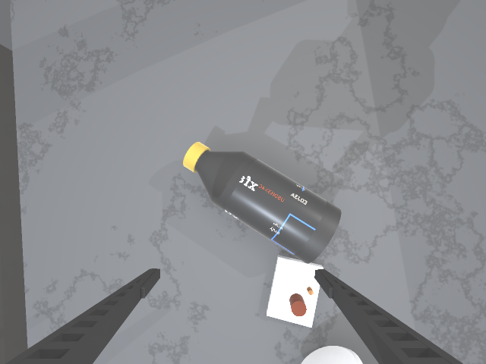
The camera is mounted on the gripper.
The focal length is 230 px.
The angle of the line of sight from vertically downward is 7 deg.
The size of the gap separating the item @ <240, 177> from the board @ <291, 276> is 12 mm.
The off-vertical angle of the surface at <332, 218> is 56 deg.
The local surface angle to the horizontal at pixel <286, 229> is 22 deg.
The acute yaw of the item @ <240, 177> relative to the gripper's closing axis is 32 deg.
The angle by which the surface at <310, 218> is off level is 14 deg.
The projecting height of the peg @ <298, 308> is 18 mm.
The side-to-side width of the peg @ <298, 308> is 15 mm.
